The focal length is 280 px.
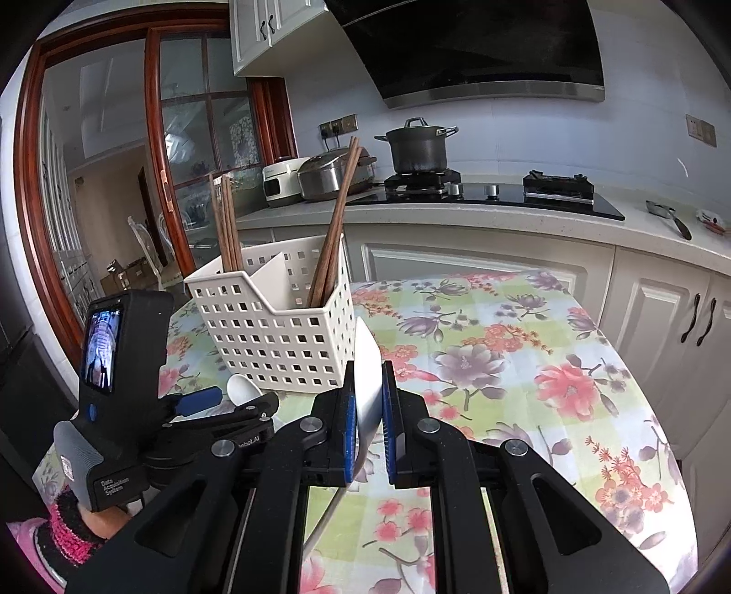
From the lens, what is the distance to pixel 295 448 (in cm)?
6.8

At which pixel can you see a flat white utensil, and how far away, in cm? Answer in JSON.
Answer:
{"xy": [366, 347], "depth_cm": 10.9}

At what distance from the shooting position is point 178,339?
1.438 feet

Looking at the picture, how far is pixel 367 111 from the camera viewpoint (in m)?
1.145

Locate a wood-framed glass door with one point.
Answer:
(160, 183)

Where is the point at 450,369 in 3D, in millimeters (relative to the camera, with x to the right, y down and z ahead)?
(90, 73, 290)

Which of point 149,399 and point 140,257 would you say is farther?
point 140,257

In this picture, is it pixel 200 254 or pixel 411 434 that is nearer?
pixel 411 434

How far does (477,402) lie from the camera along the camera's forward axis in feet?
0.793

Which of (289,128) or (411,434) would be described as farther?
(289,128)

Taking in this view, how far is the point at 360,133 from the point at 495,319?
4.095 ft

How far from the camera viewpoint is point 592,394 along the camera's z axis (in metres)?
0.206

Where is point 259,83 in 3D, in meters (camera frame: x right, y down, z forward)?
(-0.661, -1.335, 1.242)

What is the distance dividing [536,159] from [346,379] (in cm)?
114.6

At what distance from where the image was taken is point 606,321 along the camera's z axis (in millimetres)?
475

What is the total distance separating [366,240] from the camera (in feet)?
2.632

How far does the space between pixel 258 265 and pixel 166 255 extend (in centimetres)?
452.9

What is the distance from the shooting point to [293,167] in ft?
3.925

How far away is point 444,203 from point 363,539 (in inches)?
26.95

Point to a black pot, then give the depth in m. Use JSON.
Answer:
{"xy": [418, 146], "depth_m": 0.780}

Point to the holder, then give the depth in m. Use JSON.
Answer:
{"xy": [274, 338], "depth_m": 0.249}

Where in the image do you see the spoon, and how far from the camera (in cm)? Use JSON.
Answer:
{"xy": [242, 389], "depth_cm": 29.4}

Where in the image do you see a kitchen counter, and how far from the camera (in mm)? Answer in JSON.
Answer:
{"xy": [457, 220], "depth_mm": 589}
